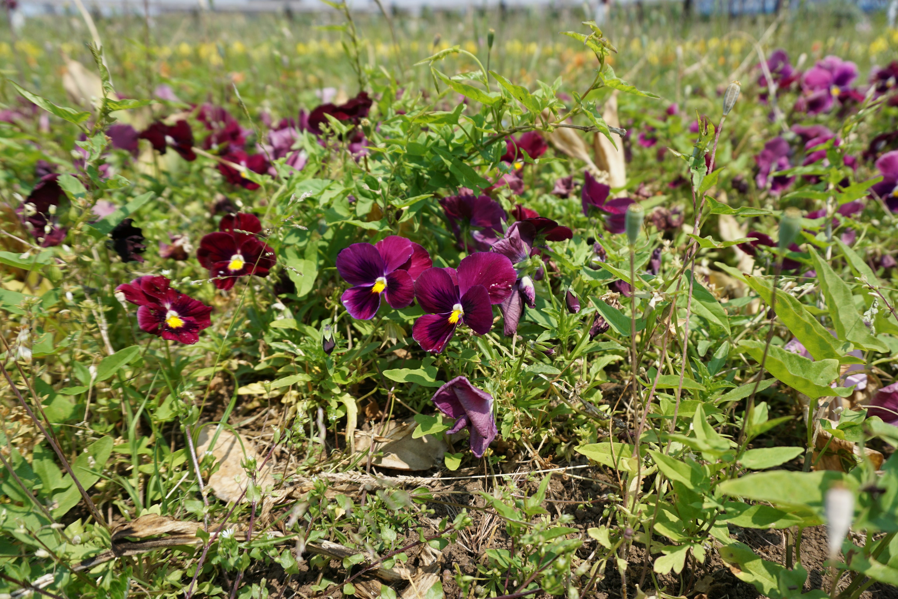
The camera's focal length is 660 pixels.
the dark red pansy flower located at (461, 297) range from camera	37.5 centimeters
the dark red pansy flower located at (461, 297) longest dimension	7.0 centimeters
depth reading for the dry brown leaf located at (608, 149)	61.2 centimeters
required jaw opening for the dry brown leaf located at (608, 149)	2.8 centimeters
the pansy petal located at (488, 275) width estimate	2.9 centimeters
